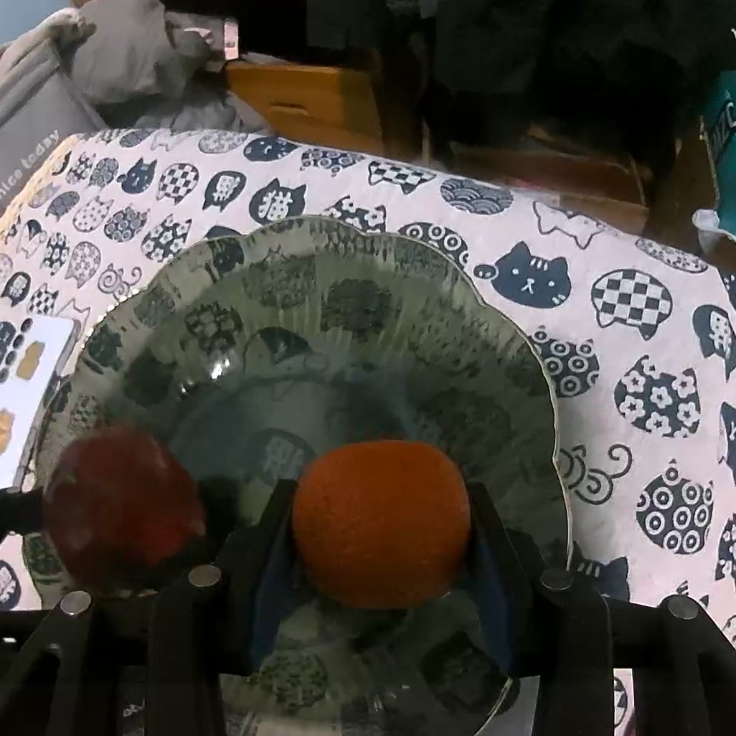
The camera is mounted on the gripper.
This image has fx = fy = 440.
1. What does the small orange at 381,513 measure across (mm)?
40 mm
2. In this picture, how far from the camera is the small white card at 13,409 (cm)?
23.4 cm
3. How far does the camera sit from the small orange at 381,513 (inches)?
3.6 in
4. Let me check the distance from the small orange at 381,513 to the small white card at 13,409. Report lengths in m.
0.295 m
